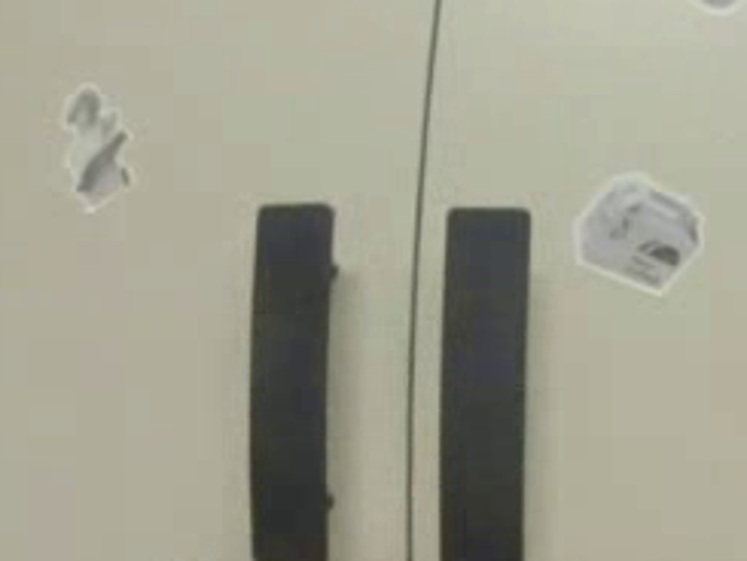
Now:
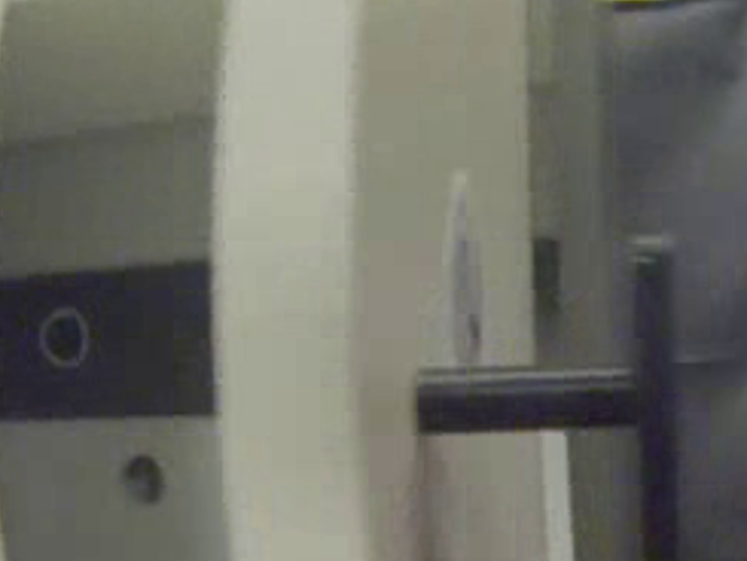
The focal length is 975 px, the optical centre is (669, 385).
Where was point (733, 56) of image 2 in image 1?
out of view
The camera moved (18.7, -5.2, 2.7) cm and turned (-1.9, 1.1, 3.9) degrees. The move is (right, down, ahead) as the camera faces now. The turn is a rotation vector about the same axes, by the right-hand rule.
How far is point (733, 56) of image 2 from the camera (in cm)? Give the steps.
Match in image 1: out of view, so can't triangulate
Depth by eye ≈ 90.2 cm
